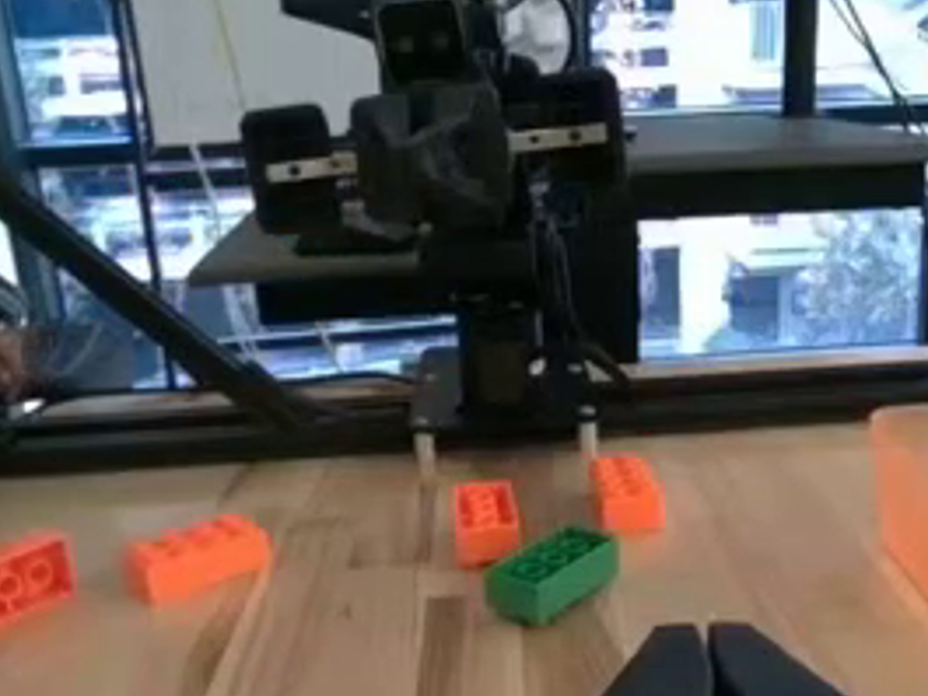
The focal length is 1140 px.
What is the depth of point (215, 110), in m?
3.187
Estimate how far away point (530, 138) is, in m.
0.573
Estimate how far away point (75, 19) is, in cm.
333.9
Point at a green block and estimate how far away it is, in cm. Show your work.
Location: (562, 571)
Edge pixels: (497, 608), (613, 543)
Size in the image = sqrt((613 - 497)^2 + (608 - 543)^2) = 133 px
Physical size: about 6.4 cm
Distance = focal length * physical size / size in the image = 1140 * 6.4 / 133 = 54.9 cm
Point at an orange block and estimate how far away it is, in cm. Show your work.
Location: (187, 561)
Edge pixels: (130, 580), (267, 538)
Size in the image = sqrt((267 - 130)^2 + (580 - 538)^2) = 143 px
Physical size: about 6.9 cm
Distance = focal length * physical size / size in the image = 1140 * 6.9 / 143 = 55.0 cm
